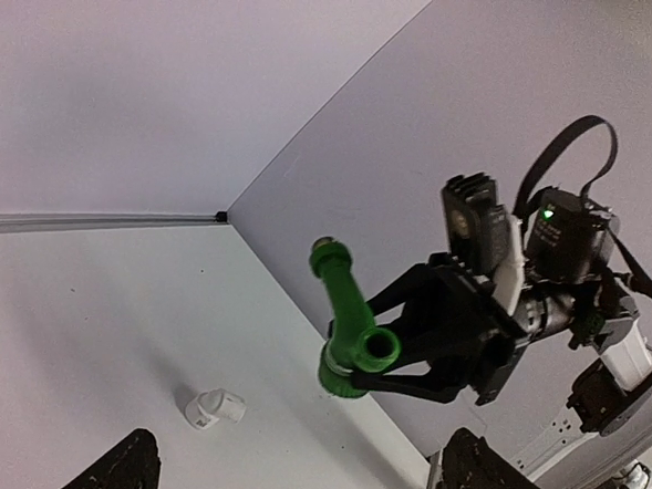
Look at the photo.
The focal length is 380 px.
With x set to the white fitting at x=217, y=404's center column, would img[:, :x] contain the green tap's center?
no

Rebuilding this photo as paper cutout layers, should the green tap be placed behind the white fitting?
no

Mirror the photo across its vertical centre line. From the green tap, which way is the white fitting now, left or right?
right

Suppose someone insists the green tap is not farther from the camera than the white fitting. Are they wrong or right?
right

